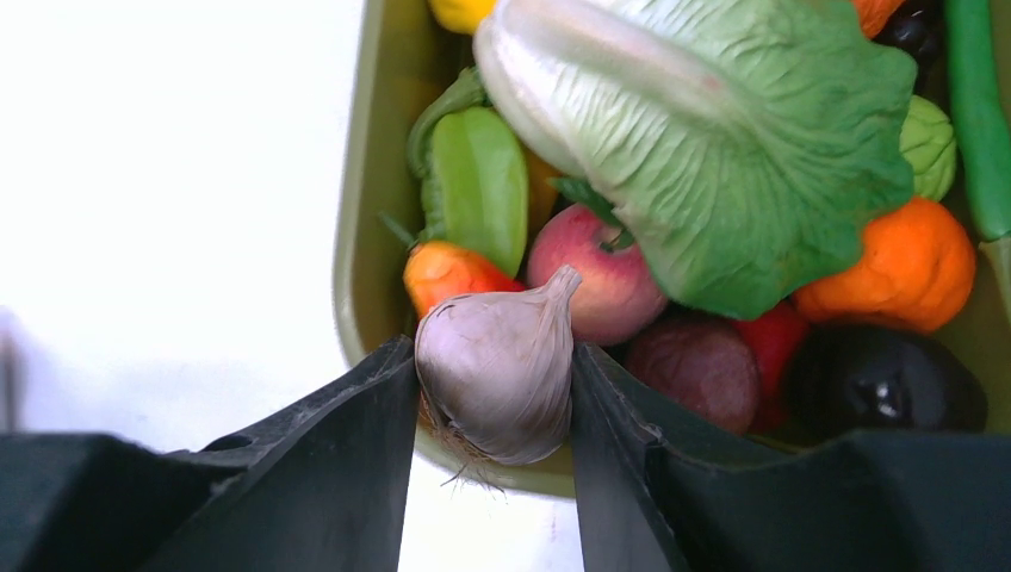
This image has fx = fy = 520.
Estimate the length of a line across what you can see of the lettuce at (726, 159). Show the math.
Real size ≈ 13.9 cm
Edges: (546, 159), (904, 159)
Size in the image = 904 - 546 = 358 px
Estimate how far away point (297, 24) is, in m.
0.39
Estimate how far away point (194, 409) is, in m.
0.37
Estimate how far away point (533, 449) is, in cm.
13.0
